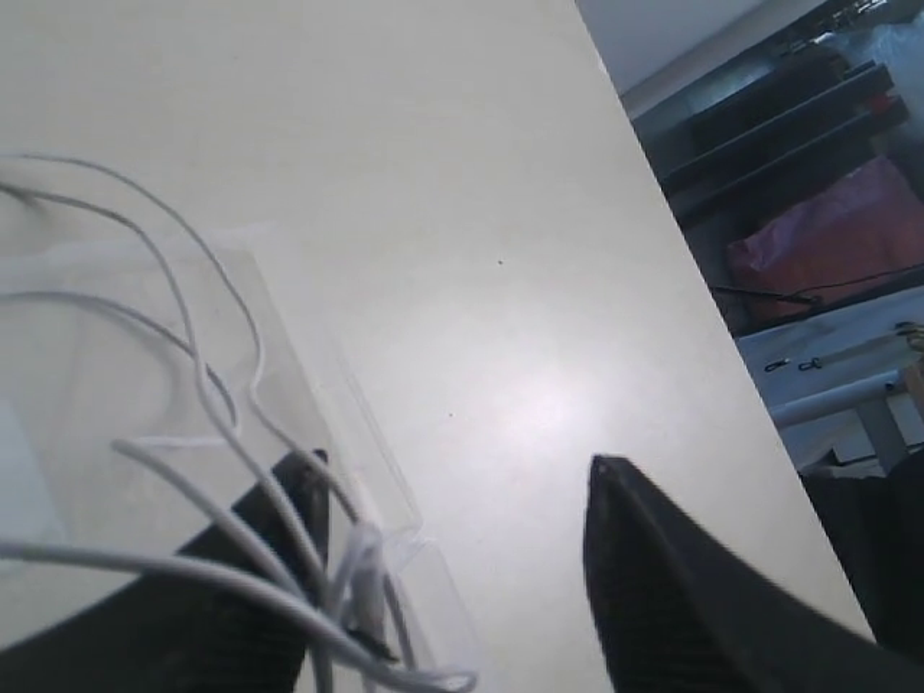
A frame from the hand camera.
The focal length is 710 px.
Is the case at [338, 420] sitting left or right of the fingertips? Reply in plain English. The side of the gripper that the case at [338, 420] is on is the left.
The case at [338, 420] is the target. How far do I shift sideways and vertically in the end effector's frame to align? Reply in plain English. To line the gripper up with the case at [338, 420] in its own frame, it should move 1.4 inches left and 1.1 inches down.
